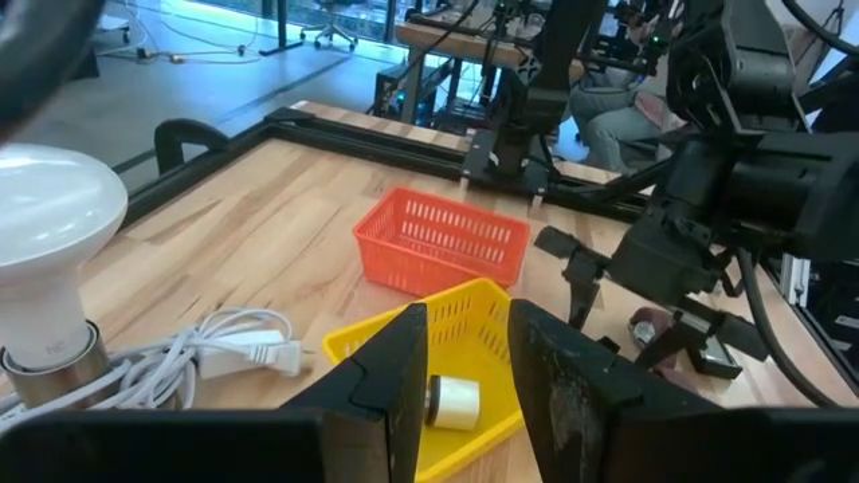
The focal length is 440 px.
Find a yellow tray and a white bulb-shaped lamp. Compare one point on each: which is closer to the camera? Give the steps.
Yellow tray: pixel (466, 309), depth ≈ 36.6 cm
White bulb-shaped lamp: pixel (63, 195), depth ≈ 18.7 cm
Compare the depths: 18.7 < 36.6
Closer: white bulb-shaped lamp
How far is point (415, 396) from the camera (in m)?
0.08
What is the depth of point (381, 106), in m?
2.46
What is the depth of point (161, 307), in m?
0.36
